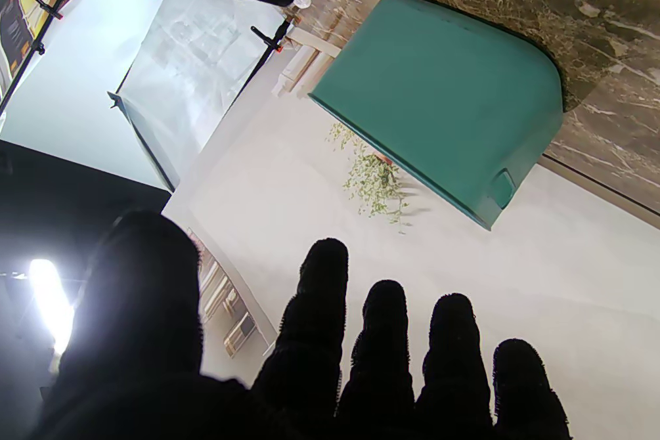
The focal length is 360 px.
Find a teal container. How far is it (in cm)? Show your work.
Pixel: (448, 105)
Opposite edges: (397, 164), (499, 25)
Size in the image = √((499 - 397)² + (164 - 25)²) = 172 px
Real size ≈ 14.7 cm
Depth = focal length × real size / size in the image = 360 × 14.7 / 172 = 30.8 cm
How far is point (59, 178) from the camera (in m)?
3.106
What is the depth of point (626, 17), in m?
0.213
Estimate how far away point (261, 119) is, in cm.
113.1
